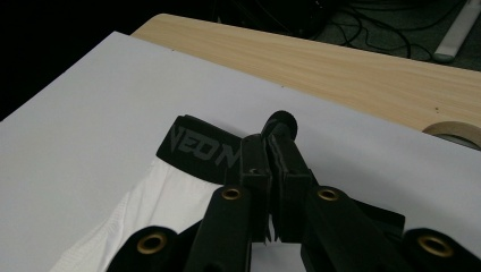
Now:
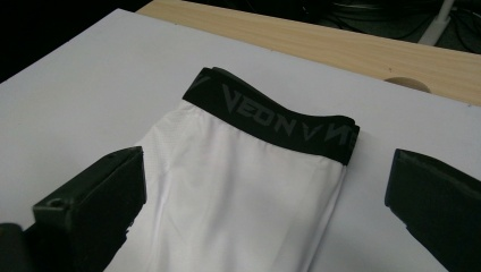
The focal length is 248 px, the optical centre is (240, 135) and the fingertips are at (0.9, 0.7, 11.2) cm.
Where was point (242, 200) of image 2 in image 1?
out of view
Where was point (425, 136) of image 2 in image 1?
out of view
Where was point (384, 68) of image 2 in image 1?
[427, 107]
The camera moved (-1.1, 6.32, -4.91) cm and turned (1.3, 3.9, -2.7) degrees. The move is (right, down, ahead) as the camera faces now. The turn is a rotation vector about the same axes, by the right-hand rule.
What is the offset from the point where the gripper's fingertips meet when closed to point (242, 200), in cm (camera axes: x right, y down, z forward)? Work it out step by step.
In image 1: out of view, so can't triangulate
Estimated depth ≈ 19.3 cm
Right of the camera = (x − centre x) × depth ÷ focal length = (242 − 240) × 19.3 ÷ 248 = 0.2 cm
Down from the camera = (y − centre y) × depth ÷ focal length = (200 − 135) × 19.3 ÷ 248 = 5.1 cm
From the fingertips = (right, down, depth) − fingertips = (0.2, 5.1, 19.3) − (0.9, 0.7, 11.2) = (-0.7, 4.4, 8.1) cm
Between the fingers? no
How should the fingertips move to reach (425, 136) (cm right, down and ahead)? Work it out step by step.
In image 1: out of view, so can't triangulate
Estimated depth ≈ 19.0 cm
Right of the camera ≈ 14.4 cm
Down from the camera ≈ 0.1 cm
From the fingertips = (right, down, depth) − fingertips = (14.4, 0.1, 19.0) − (0.9, 0.7, 11.2) = (13.5, -0.6, 7.8) cm
Between the fingers? no
